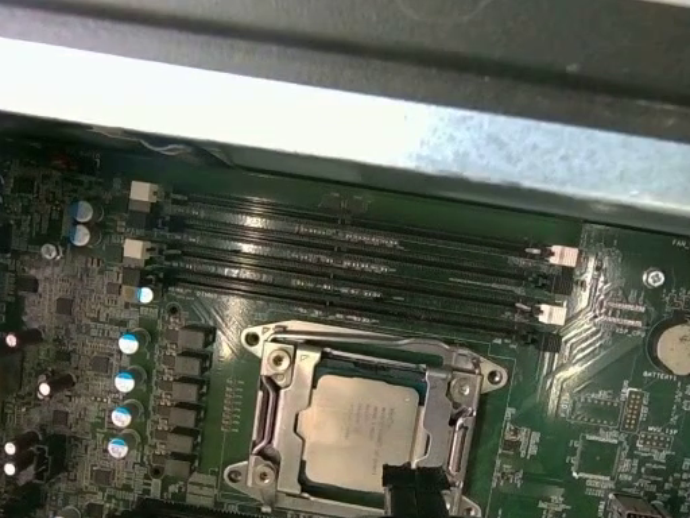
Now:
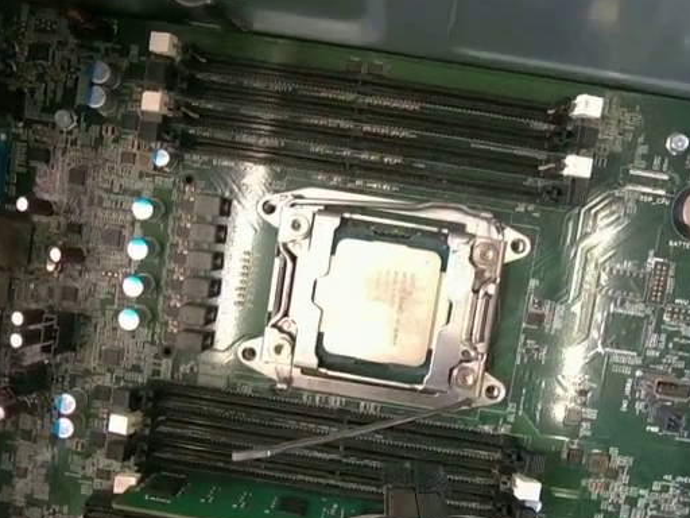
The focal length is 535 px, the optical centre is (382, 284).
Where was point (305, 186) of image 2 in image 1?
[287, 318]
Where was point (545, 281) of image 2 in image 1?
[521, 409]
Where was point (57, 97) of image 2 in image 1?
[42, 229]
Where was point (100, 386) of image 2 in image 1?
[92, 504]
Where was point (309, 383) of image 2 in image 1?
[293, 503]
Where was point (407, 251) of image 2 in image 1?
[386, 387]
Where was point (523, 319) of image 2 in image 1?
[499, 445]
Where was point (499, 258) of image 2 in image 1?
[475, 392]
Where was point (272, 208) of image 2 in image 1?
[255, 339]
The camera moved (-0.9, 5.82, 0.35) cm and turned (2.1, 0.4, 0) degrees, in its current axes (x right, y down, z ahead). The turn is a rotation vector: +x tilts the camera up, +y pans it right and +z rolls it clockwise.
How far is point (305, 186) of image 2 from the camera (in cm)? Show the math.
Match in image 1: (287, 318)
Lens distortion: small
With the camera's turn undone = (287, 318) rotated by (-2.1, -0.4, 0) degrees = (283, 338)
Disparity in y = 338 − 186 = 152 px
Pixels from centre = 338 − 284 = 54 px
Depth = (focal length × move down − pixels from centre × move ahead) ÷ disparity = (535 × 5.82 − 54 × 0.35) ÷ 152 = (3113.7 − 18.9) ÷ 152 = 3094.8 ÷ 152 = 20.4 cm
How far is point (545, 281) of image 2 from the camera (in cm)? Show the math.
Match in image 1: (521, 409)
Lens distortion: small
With the camera's turn undone = (521, 409) rotated by (-2.1, -0.4, 0) degrees = (518, 430)
Disparity in y = 430 − 281 = 149 px
Pixels from centre = 430 − 284 = 146 px
Depth = (focal length × move down − pixels from centre × move ahead) ÷ disparity = (535 × 5.82 − 146 × 0.35) ÷ 149 = (3113.7 − 51.1) ÷ 149 = 3062.6 ÷ 149 = 20.6 cm
